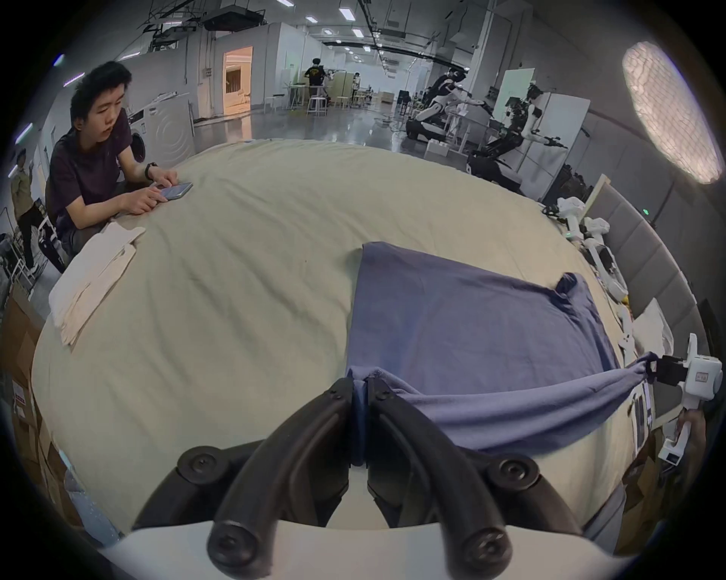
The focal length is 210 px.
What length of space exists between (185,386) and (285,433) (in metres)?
0.201

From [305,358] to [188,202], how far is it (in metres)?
0.471

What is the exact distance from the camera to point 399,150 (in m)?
2.450

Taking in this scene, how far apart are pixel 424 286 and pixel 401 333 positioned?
9.1 cm

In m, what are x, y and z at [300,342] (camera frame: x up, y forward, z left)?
(-0.056, 0.223, 0.069)

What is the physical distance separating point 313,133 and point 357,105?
3.472m

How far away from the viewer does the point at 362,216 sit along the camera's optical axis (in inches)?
15.30

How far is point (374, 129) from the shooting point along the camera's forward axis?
3.171 meters

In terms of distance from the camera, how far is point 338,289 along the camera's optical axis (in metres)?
0.276

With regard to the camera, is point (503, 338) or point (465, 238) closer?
point (503, 338)

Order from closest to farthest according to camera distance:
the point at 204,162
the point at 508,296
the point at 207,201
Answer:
the point at 508,296 → the point at 207,201 → the point at 204,162

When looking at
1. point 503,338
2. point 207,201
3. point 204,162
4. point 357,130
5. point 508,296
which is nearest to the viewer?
point 503,338

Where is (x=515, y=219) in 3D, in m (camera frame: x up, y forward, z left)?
(0.231, 0.555, -0.492)

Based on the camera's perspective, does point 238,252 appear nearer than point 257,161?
Yes

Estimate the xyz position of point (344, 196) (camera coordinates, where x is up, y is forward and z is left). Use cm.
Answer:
(20.1, 42.9, 4.1)

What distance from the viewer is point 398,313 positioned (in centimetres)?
26.7

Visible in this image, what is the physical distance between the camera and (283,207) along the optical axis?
0.375 m

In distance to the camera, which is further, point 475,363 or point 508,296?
point 508,296

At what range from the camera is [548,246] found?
0.506m

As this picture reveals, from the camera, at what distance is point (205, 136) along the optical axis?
2623mm

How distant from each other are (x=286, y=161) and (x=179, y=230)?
375 mm

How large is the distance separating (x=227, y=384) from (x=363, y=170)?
23.25 inches

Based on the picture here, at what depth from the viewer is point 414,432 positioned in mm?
63
